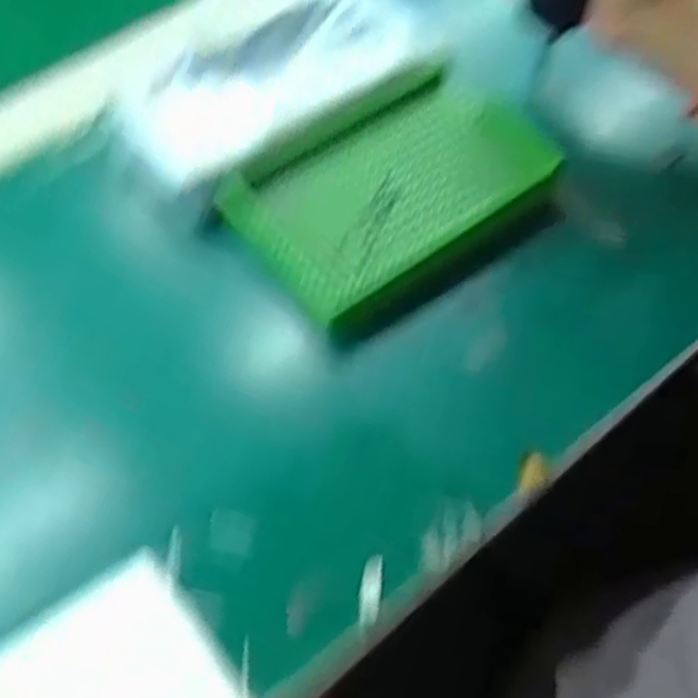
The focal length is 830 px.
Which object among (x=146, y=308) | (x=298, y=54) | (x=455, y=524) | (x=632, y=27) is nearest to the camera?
(x=455, y=524)

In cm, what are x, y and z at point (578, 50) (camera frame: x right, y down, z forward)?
(11.5, -15.0, 41.7)

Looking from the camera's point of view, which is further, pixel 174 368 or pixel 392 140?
pixel 174 368

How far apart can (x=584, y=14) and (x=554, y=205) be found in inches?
3.46

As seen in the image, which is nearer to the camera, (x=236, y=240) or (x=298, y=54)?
(x=236, y=240)

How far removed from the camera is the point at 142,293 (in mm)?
782

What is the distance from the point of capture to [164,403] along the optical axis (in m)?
0.840

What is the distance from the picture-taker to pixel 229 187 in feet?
1.295

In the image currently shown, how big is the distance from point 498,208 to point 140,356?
1.683 ft

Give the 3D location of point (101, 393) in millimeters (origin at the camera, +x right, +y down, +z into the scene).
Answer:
(-251, 45, 841)

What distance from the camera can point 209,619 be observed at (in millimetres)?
317

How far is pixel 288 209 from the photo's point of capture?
0.396 meters

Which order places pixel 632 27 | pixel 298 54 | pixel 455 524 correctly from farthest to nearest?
pixel 298 54, pixel 632 27, pixel 455 524

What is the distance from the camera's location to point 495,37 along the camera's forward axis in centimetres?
55.1

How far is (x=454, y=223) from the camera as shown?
39.0 centimetres

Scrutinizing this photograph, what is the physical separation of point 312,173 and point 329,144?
1.8 cm

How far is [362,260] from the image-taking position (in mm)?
386

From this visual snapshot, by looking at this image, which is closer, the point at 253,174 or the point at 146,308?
the point at 253,174

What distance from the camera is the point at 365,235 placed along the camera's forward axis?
391 mm

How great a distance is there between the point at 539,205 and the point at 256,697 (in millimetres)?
257

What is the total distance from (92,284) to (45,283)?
0.146 ft

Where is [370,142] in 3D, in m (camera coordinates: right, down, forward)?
(0.011, -0.102, 0.413)

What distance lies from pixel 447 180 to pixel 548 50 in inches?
3.59
